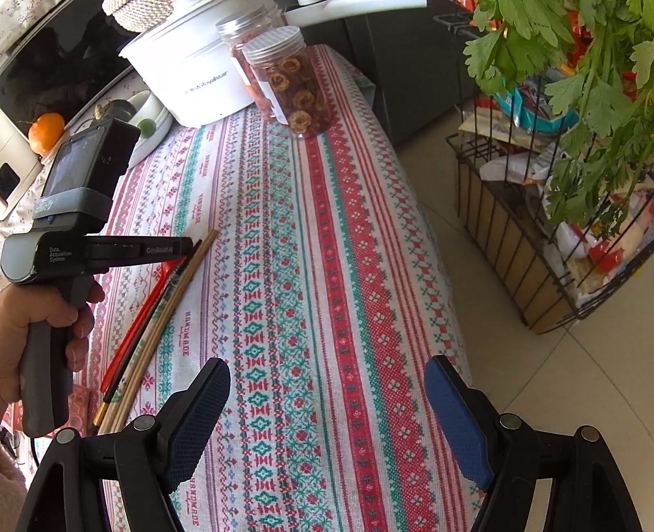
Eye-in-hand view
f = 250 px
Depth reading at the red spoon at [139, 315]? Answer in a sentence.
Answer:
The depth of the red spoon at [139, 315] is 25.6 centimetres.
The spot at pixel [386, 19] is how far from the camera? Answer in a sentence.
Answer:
From the lens, the spot at pixel [386, 19] is about 38.5 centimetres away.
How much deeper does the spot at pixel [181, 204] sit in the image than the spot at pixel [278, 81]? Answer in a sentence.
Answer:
Subtracting the depth of the spot at pixel [278, 81] from that of the spot at pixel [181, 204] gives 7.7 centimetres.
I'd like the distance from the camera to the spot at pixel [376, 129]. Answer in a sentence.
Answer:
The camera is separated from the spot at pixel [376, 129] by 29.4 centimetres.
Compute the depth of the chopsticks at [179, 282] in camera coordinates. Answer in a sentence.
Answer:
The chopsticks at [179, 282] has a depth from the camera of 26.5 centimetres.
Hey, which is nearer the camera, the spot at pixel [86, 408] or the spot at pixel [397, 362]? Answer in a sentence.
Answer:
In the depth comparison of the spot at pixel [86, 408] and the spot at pixel [397, 362], the closer one is the spot at pixel [397, 362].
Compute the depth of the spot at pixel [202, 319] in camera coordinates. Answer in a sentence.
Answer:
Along the camera's viewing axis, the spot at pixel [202, 319] is 24.1 centimetres out.
